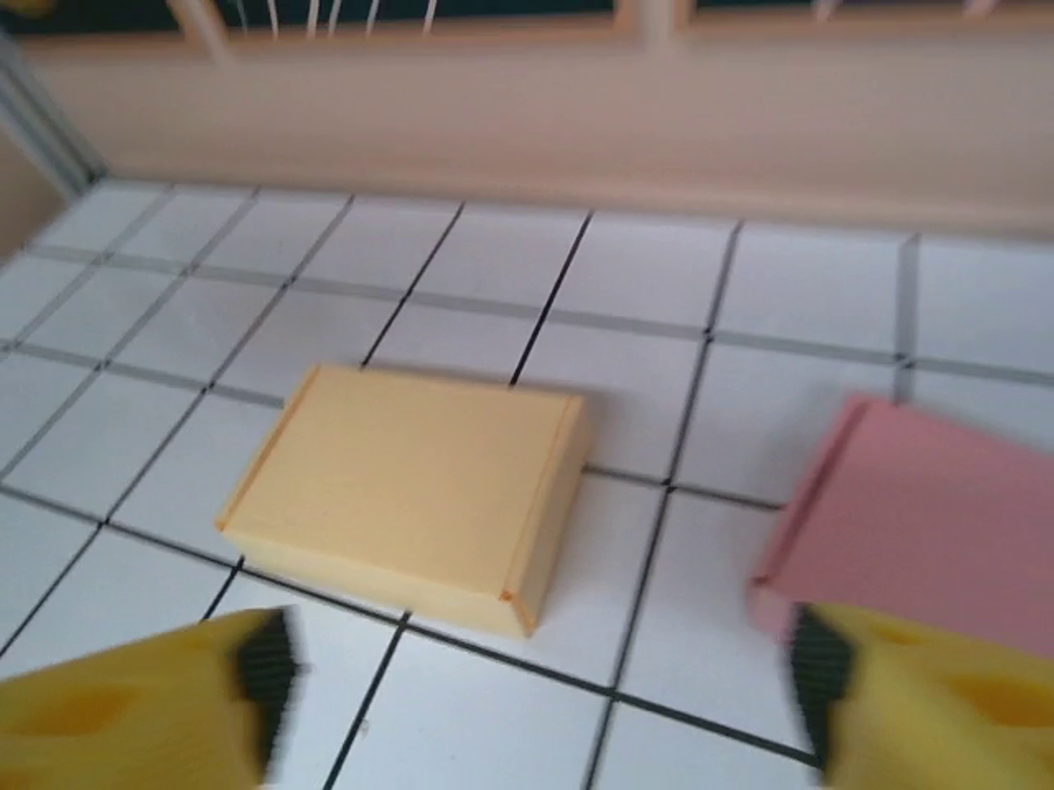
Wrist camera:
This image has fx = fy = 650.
- To grasp the yellow box at (415, 492), what opening width is needed in inches?
- 4.3 in
- How far is it from the yellow box at (415, 492) over to the pink box at (919, 517) in inches?
- 7.9 in
- between the yellow box at (415, 492) and the pink box at (919, 517) which is further from camera
- The yellow box
- The yellow box at (415, 492): how long in inches?
- 6.0 in
